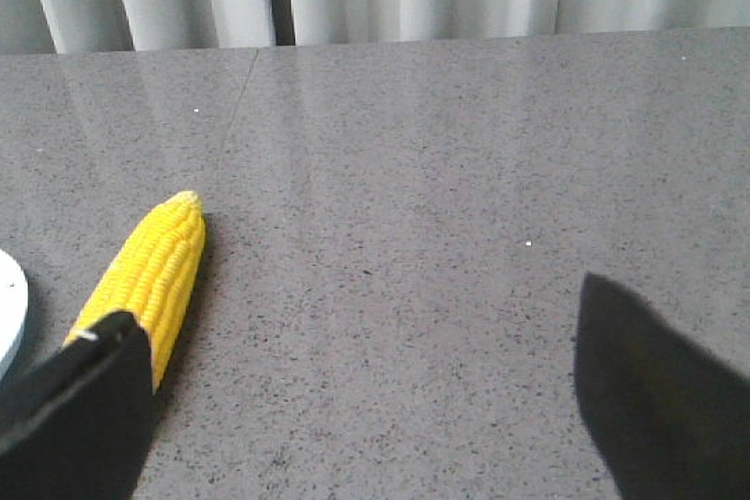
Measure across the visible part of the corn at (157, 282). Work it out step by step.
True span ≈ 4.8 cm
Edge pixels: (113, 258), (189, 299)
Apparent span = √((189 - 113)² + (299 - 258)²) = 86 px
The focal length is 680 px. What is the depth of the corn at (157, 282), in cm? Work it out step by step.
Distance = focal length · true span / apparent span = 680 · 4.8 / 86 = 38.0 cm
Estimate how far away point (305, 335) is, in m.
0.390
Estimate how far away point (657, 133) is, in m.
0.548
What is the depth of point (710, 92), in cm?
60.0
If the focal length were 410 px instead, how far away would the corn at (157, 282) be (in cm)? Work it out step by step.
Distance = focal length · true span / apparent span = 410 · 4.8 / 86 = 22.9 cm
